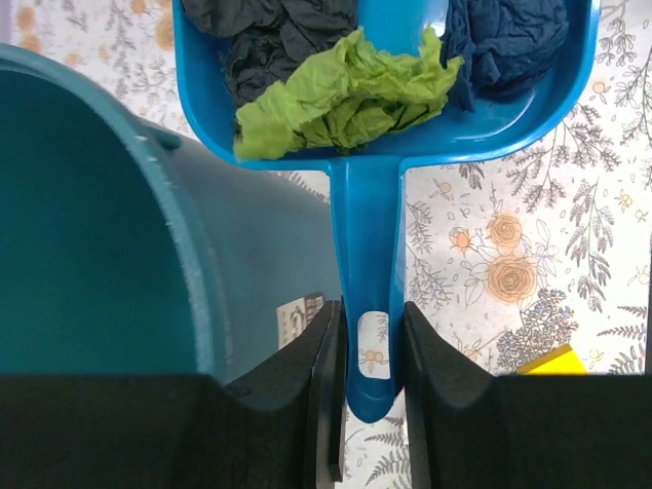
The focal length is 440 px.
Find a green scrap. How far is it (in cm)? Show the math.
Location: (358, 93)
Opposite edges: (235, 139), (439, 55)
Span in the image = √((439 - 235)² + (139 - 55)²) = 221 px
Physical span ≈ 5.8 cm
Distance from the camera = focal length · physical span / span in the image = 440 · 5.8 / 221 = 11.5 cm
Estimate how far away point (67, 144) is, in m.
0.242
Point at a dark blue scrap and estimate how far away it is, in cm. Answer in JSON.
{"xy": [504, 32], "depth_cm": 11.6}
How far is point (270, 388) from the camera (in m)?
0.075
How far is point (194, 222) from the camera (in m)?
0.145
